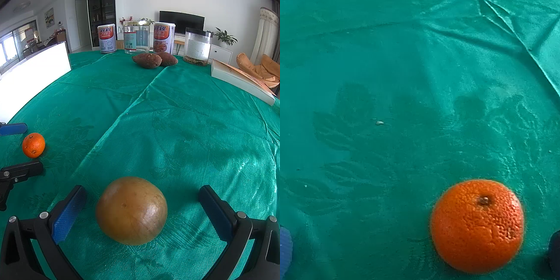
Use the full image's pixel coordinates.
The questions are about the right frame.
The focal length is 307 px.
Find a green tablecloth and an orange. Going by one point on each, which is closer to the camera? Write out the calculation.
Green tablecloth: at (374, 52), depth ≈ 18.1 cm
Orange: at (476, 226), depth ≈ 9.2 cm
Compare the depths: 9.2 < 18.1
Closer to the camera: orange
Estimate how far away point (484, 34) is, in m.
0.196
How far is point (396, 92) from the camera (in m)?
0.161
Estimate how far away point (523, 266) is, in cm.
10.8
